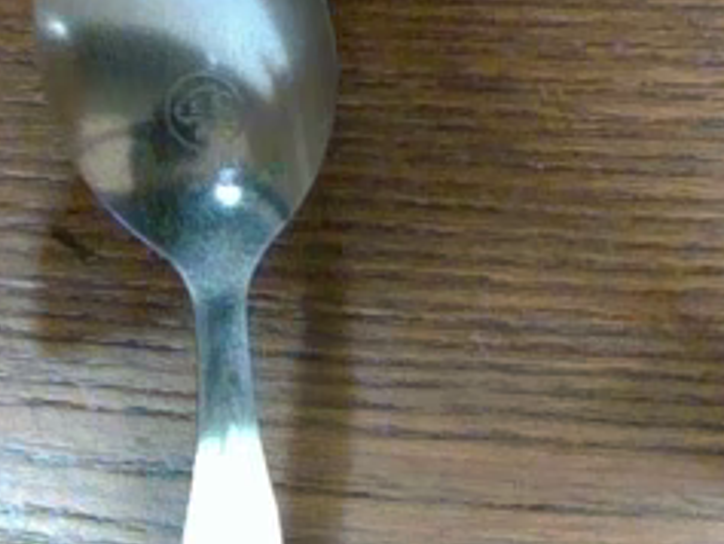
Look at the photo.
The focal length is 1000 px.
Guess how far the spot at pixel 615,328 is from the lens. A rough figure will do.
approximately 104 millimeters
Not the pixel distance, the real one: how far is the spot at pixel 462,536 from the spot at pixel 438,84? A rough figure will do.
approximately 51 millimeters
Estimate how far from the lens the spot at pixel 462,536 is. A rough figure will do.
approximately 114 millimeters
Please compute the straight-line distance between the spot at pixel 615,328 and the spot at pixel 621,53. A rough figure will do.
approximately 28 millimeters
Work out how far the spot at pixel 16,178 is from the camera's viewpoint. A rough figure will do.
approximately 108 millimeters
